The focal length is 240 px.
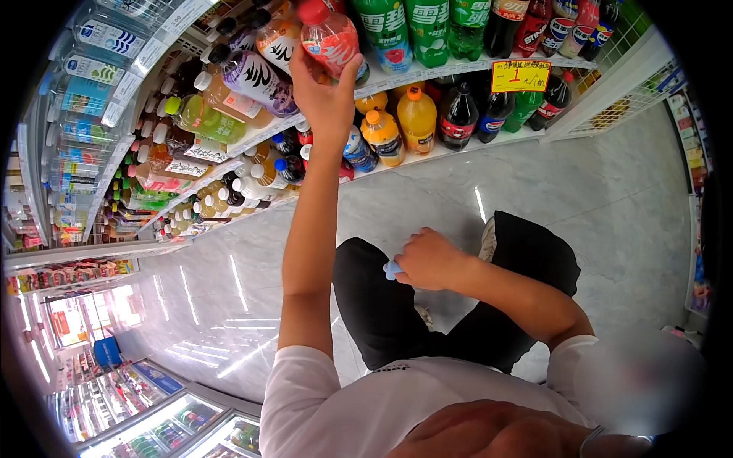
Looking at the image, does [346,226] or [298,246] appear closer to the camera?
[298,246]

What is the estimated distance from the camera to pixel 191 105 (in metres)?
0.29

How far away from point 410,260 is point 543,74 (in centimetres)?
46.3

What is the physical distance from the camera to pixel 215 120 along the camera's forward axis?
0.33m

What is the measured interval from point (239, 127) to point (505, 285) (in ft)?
1.77

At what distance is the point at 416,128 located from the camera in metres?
0.52

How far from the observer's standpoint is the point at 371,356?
540 mm

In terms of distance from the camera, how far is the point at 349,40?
0.20 metres

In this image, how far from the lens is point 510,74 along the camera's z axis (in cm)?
30.1

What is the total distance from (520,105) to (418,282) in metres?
0.54

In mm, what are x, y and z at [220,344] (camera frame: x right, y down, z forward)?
(-891, 720, 1169)

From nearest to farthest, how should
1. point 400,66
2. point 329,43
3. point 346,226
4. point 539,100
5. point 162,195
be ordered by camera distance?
point 329,43
point 400,66
point 539,100
point 162,195
point 346,226

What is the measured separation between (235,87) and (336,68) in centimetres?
14.8

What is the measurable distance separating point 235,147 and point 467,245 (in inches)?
31.08

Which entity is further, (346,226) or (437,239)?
(346,226)

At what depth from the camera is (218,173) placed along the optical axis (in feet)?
1.70

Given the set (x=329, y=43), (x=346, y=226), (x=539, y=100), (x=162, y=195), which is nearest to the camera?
(x=329, y=43)

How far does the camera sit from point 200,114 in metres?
0.29

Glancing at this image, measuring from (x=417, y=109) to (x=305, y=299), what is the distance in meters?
0.44

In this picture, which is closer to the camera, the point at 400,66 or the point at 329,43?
the point at 329,43

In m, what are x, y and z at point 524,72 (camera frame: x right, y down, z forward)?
(0.314, -0.305, 0.284)

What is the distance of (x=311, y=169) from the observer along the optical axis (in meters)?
0.30

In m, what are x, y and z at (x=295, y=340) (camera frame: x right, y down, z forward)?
(-0.088, 0.148, 0.288)
